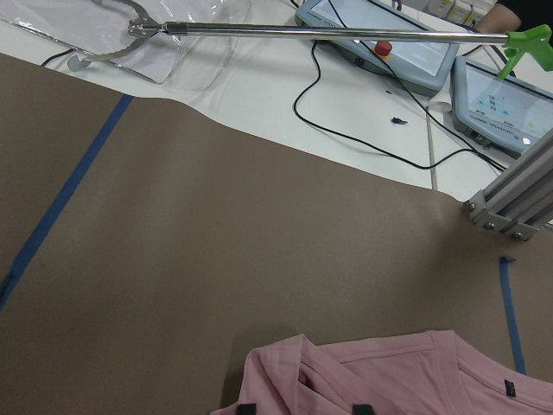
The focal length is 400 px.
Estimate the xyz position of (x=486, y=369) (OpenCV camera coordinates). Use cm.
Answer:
(17.1, 13.0, 32.6)

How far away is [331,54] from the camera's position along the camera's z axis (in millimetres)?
728

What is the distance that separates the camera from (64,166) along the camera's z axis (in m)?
0.329

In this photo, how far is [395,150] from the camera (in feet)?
2.046

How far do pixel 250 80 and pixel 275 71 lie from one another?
2.19 inches

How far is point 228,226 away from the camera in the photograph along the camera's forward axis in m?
0.339

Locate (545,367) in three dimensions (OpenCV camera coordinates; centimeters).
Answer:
(23.1, 13.6, 34.3)

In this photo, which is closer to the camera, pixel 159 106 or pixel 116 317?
pixel 116 317

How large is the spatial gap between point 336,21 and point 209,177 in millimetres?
519

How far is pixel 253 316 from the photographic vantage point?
30.0 cm

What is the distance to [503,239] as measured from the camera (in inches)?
16.43

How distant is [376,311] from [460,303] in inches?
3.38

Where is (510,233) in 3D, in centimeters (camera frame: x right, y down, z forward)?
(24.0, 2.5, 41.3)

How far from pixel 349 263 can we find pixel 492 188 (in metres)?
0.169

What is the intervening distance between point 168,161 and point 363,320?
21.6 centimetres

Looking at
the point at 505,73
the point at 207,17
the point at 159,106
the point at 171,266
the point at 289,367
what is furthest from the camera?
the point at 505,73

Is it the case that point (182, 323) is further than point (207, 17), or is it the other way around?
point (207, 17)

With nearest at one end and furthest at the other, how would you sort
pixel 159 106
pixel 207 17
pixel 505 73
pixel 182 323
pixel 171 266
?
pixel 182 323 → pixel 171 266 → pixel 159 106 → pixel 207 17 → pixel 505 73

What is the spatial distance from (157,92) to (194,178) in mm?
258

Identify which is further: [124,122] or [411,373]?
[124,122]

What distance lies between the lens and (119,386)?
250 millimetres

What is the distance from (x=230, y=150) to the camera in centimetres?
38.7

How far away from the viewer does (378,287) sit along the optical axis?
0.344 metres
